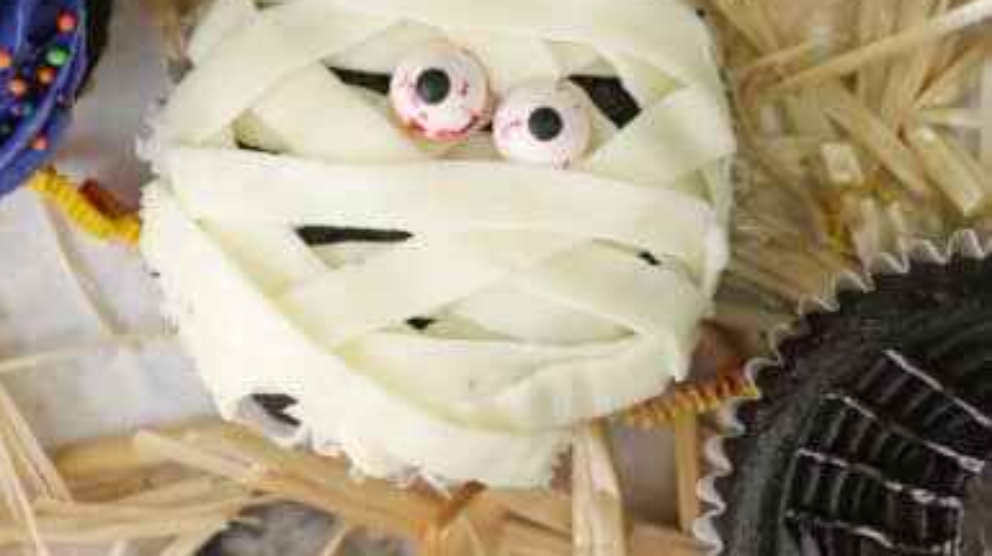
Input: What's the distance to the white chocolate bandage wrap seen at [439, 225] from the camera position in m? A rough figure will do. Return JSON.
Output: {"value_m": 0.38}
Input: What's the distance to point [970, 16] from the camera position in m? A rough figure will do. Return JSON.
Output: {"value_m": 0.43}
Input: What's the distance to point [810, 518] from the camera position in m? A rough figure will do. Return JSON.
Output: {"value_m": 0.38}
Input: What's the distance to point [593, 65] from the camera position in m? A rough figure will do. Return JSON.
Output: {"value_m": 0.39}
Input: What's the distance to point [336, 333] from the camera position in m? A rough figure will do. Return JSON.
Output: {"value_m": 0.38}
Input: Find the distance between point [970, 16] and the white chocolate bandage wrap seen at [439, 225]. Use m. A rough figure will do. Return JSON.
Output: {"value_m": 0.09}
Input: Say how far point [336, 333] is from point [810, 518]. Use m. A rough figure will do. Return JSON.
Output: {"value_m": 0.06}
